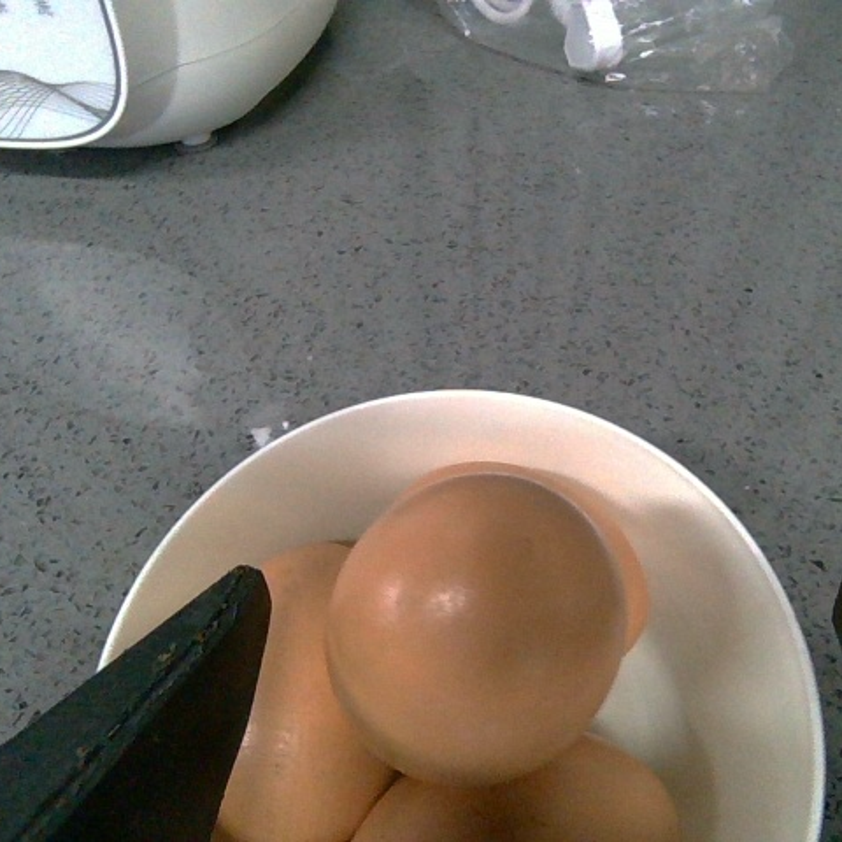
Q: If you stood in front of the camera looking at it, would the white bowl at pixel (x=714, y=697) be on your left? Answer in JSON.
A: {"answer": "yes"}
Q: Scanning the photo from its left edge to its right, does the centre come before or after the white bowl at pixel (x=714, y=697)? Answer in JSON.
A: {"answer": "before"}
